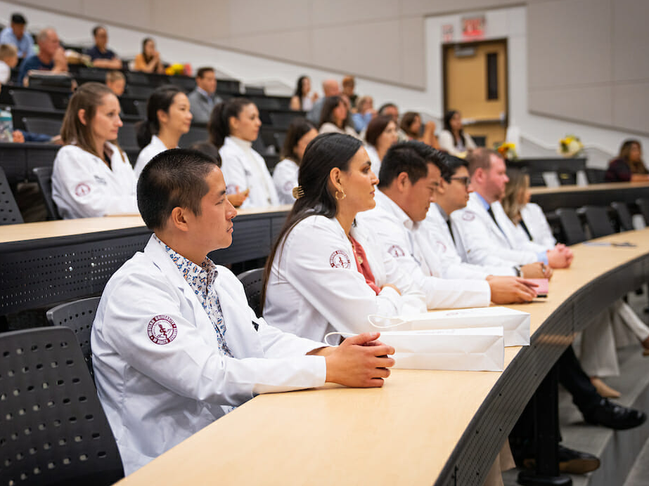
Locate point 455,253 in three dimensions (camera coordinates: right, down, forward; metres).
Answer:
(0.57, 0.05, 3.11)

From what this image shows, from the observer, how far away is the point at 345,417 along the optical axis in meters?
1.30

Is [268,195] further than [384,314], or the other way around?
[268,195]

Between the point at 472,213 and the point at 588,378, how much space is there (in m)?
0.94

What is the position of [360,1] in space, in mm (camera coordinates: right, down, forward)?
(527, -3573, 10477)

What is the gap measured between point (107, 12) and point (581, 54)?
295 inches

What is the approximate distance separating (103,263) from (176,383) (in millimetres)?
1020

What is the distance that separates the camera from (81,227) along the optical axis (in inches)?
94.8

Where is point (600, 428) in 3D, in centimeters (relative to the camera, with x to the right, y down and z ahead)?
(122, 82, 322)

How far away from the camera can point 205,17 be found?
1132cm

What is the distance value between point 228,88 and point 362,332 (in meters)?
7.75

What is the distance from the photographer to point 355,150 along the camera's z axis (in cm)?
211

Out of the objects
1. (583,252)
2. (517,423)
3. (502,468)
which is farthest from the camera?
(583,252)

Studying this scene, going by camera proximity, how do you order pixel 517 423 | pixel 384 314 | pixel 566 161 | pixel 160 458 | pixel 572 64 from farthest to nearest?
pixel 572 64 → pixel 566 161 → pixel 517 423 → pixel 384 314 → pixel 160 458

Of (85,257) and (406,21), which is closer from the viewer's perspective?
(85,257)

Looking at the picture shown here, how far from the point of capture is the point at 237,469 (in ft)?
3.47

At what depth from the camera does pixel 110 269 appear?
233cm

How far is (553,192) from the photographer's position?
5.94m

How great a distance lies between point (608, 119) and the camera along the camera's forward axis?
9.51 m

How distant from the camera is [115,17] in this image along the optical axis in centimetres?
1170

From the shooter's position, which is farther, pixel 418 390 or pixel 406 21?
pixel 406 21

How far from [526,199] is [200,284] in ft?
10.1

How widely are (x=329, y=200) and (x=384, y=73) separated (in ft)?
28.6
